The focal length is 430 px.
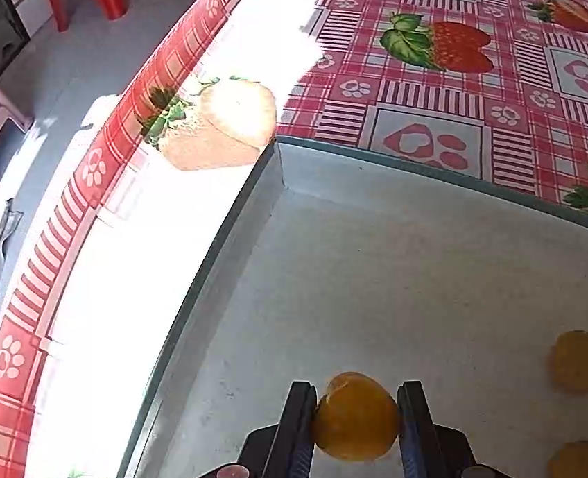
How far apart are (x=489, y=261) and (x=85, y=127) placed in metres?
1.25

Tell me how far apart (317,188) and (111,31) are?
1687 mm

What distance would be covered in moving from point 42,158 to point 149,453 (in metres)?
1.24

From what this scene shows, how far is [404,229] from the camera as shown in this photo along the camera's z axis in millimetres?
198

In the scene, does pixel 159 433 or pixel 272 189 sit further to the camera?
pixel 272 189

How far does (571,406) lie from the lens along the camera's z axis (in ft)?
0.47

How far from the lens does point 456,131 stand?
0.23 metres

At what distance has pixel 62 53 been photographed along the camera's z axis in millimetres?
1456

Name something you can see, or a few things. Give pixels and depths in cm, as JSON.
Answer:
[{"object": "grey tray", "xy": [243, 255], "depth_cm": 19.3}, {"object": "yellow fruit", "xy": [357, 418], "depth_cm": 10.1}, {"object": "desk", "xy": [492, 103], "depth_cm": 24.6}]

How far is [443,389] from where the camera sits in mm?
156

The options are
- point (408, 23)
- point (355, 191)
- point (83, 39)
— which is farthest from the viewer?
point (83, 39)

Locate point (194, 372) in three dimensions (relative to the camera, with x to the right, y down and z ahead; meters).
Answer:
(-0.043, 0.054, 0.170)

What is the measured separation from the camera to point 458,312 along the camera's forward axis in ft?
0.57

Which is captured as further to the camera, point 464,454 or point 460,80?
point 460,80

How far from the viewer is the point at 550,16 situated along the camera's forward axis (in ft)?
1.01

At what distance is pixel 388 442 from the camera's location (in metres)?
0.10

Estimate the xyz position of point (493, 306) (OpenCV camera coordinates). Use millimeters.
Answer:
(87, 29, 172)
